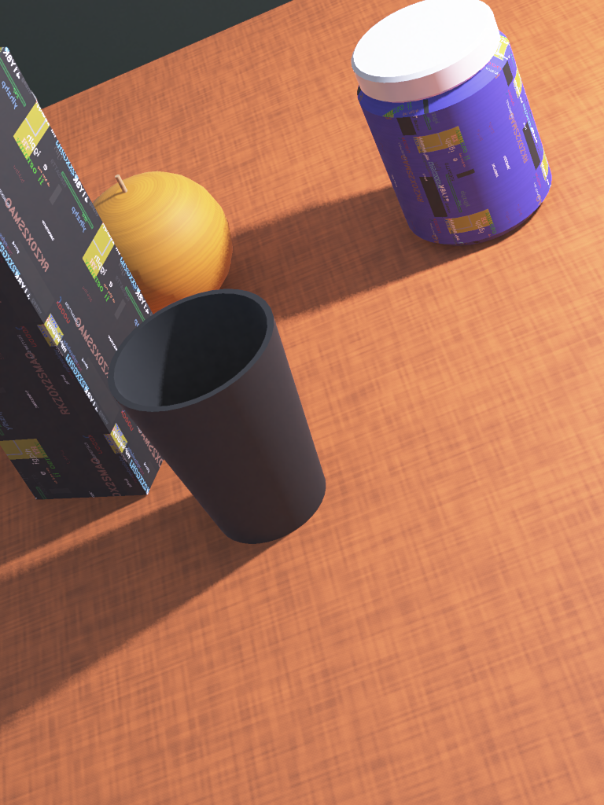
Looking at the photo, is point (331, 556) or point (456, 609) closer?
point (456, 609)

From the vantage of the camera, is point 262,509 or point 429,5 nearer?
point 262,509

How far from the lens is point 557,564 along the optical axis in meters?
0.649

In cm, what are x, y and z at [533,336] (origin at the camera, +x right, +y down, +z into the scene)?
(10.9, -3.1, 75.9)

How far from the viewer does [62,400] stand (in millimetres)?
743

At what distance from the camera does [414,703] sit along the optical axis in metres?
0.624

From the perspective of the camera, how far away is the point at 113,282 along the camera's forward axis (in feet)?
2.496

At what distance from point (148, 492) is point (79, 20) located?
751mm

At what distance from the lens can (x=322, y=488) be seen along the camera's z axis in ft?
2.389

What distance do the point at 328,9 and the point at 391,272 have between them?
320 mm

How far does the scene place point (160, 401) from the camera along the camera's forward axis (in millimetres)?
719

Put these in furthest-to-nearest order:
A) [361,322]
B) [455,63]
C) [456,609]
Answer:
[361,322] > [455,63] > [456,609]

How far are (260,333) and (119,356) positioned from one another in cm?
6.2

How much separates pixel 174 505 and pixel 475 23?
10.77 inches

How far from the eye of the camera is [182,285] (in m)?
0.836

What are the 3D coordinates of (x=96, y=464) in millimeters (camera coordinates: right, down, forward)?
(-98, 29, 770)

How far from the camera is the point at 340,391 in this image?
0.782 meters
